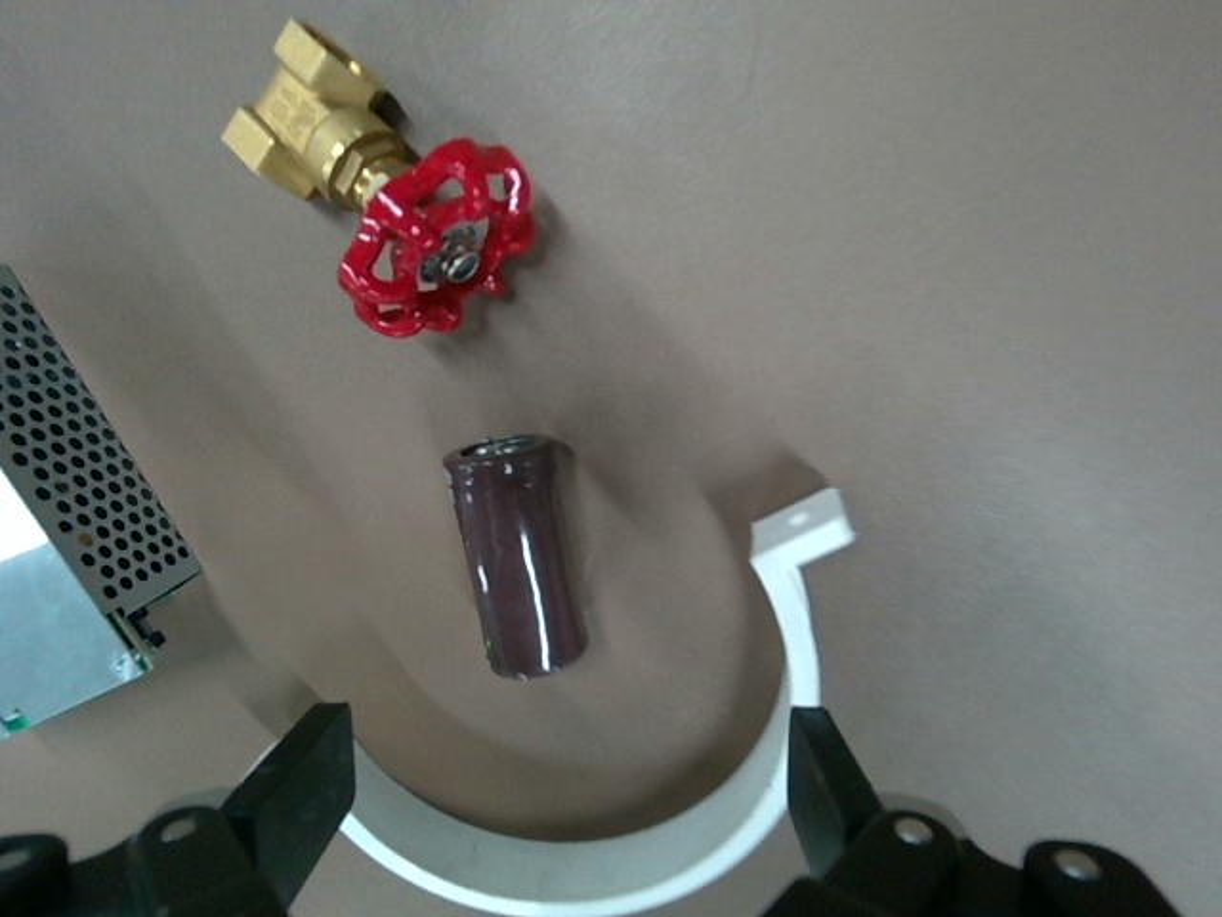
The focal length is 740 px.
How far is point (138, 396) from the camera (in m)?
0.22
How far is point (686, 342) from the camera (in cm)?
19.8
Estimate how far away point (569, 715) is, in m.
0.23
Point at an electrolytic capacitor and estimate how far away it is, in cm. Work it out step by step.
Location: (516, 556)
Opposite edges: (469, 568), (566, 547)
Span in pixels = √((566 - 469)² + (568 - 547)²) = 99 px
Real span ≈ 2.6 cm
Distance from the camera = focal length · real span / span in pixels = 740 · 2.6 / 99 = 19.4 cm
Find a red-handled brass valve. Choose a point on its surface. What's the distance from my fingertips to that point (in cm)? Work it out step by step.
Where the fingertips would meet: at (570, 746), depth ≈ 16.4 cm
Red-handled brass valve: at (392, 211), depth ≈ 15.1 cm
Ahead = object depth - fingertip depth = 15.1 - 16.4 = -1.3 cm
Right of the fingertips ≈ -3.6 cm
Down from the fingertips ≈ -11.4 cm
Straight-line distance = √(ahead² + right² + down²) = √((-1.3)² + (-3.6)² + (-11.4)²) = 12.0 cm
